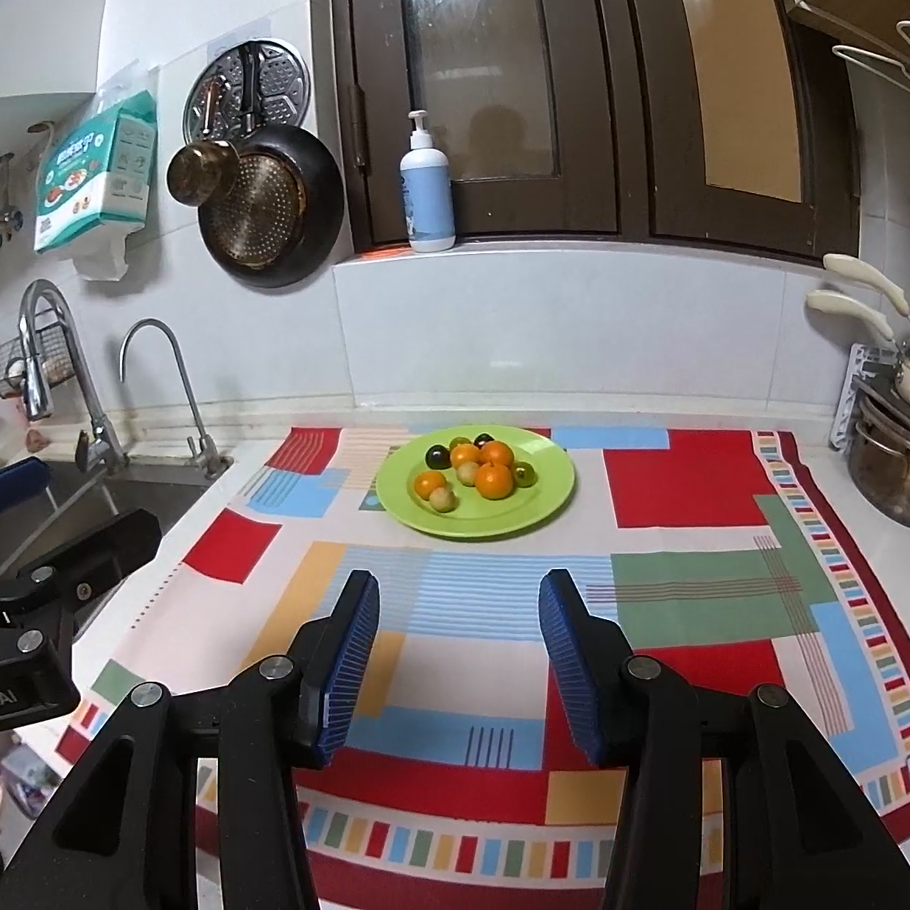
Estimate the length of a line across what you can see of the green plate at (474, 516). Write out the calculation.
Physical size ~ 21.8 cm
Edge pixels: (376, 484), (574, 478)
Apparent size = sqrt((574 - 376)**2 + (484 - 478)**2) = 198 px
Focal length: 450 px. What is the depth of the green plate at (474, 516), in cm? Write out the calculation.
Depth = focal length * physical size / apparent size = 450 * 21.8 / 198 = 49.5 cm
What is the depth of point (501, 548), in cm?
42.1
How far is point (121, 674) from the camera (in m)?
0.286
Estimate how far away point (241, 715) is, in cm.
6.1
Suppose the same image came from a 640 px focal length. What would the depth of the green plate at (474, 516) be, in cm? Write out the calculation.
Depth = focal length * physical size / apparent size = 640 * 21.8 / 198 = 70.5 cm
